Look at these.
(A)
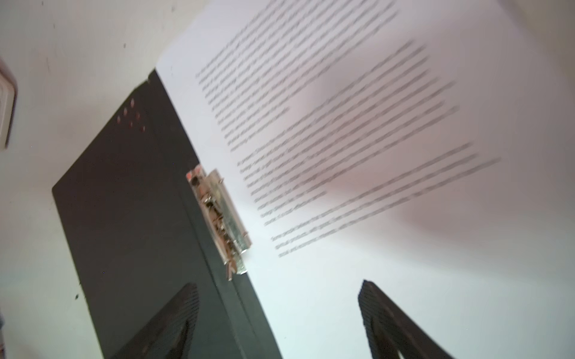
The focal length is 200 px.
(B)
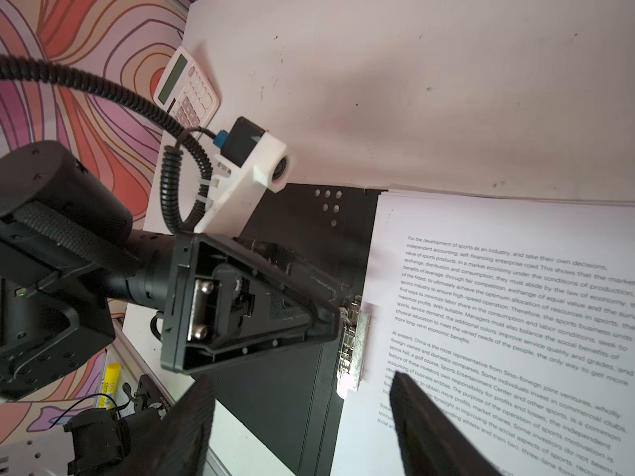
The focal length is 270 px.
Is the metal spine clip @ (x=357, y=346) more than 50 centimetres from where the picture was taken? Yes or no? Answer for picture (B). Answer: No
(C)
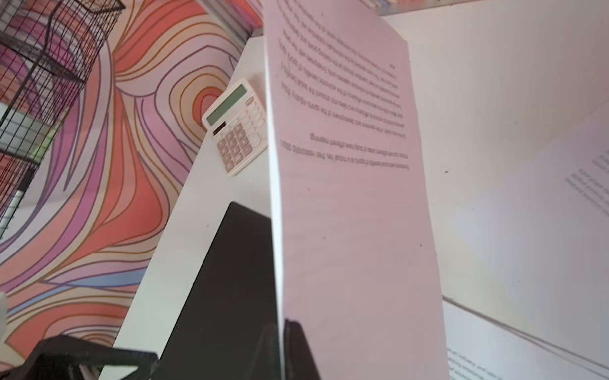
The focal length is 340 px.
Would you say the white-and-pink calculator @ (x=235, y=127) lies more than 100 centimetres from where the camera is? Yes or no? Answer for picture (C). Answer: No
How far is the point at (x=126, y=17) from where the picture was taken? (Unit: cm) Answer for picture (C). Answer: Close to 58.0 centimetres.
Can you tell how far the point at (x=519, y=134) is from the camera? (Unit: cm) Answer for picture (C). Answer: It's roughly 36.5 centimetres from the lens.
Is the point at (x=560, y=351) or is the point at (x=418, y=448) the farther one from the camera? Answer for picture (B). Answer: Looks like the point at (x=560, y=351).
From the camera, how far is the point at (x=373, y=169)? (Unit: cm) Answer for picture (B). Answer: Around 29.0 centimetres.
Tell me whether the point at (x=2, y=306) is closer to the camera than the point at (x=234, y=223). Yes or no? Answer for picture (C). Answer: Yes
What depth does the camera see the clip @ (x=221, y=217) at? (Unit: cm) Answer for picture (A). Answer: Roughly 18.3 centimetres from the viewpoint.
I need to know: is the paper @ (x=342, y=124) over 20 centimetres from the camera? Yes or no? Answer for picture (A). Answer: No
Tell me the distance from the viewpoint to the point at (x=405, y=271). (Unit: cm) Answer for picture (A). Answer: I'd say 13.1 centimetres.
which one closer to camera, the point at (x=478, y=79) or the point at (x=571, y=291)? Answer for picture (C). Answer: The nearer one is the point at (x=571, y=291).
